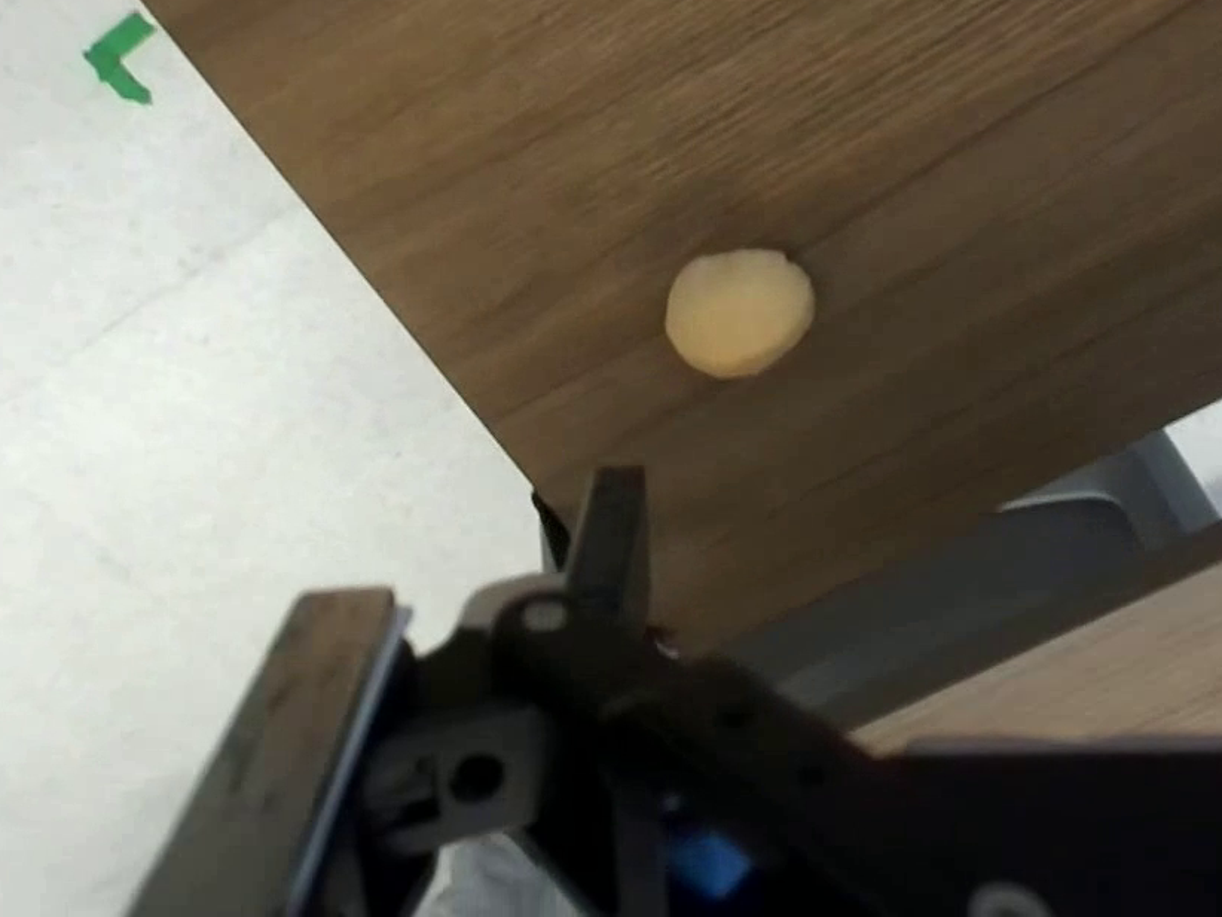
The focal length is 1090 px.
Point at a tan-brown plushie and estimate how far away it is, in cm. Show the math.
Pixel: (741, 314)
Endpoints: (665, 328), (816, 299)
Span in the image = √((816 - 665)² + (328 - 299)²) = 154 px
Physical span ≈ 5.2 cm
Depth = focal length × physical span / span in the image = 1090 × 5.2 / 154 = 36.8 cm
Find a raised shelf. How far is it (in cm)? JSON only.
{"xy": [1123, 665], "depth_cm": 32.1}
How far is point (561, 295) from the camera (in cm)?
39.4
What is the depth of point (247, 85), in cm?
35.4
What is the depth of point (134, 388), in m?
1.14
